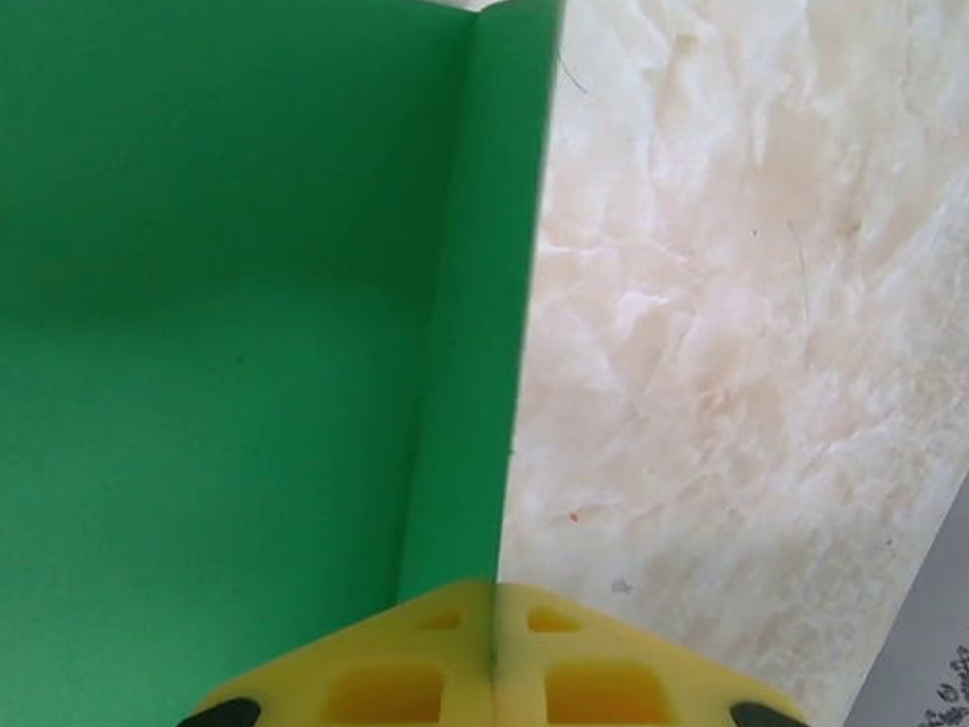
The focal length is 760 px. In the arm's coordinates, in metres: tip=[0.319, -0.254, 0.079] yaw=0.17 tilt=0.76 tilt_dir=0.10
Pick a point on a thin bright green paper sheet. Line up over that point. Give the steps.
Thin bright green paper sheet: pixel (213, 202)
Spot straight below the gripper: (264, 422)
Gap right in the image ~ -0.001 m
Gap up in the image ~ 0.040 m
Image right, in the arm's axes = (cos(yaw), sin(yaw)) = (cos(0.17), sin(0.17)) = (0.986, 0.169)
Image up, in the arm's axes = (-sin(yaw), cos(yaw)) = (-0.169, 0.986)
Move = gap right * image right + gap up * image up = -0.001 * (0.986, 0.169) + 0.040 * (-0.169, 0.986) = (-0.008, 0.039) m
Target = tip + move = (0.319, -0.254) + (-0.008, 0.039) = (0.311, -0.215) m
Distance to move = sqrt((-0.008)**2 + 0.039**2) = 0.040 m
Lined up before moving (within 0.02 m)? 0.040 >= 0.02, so no
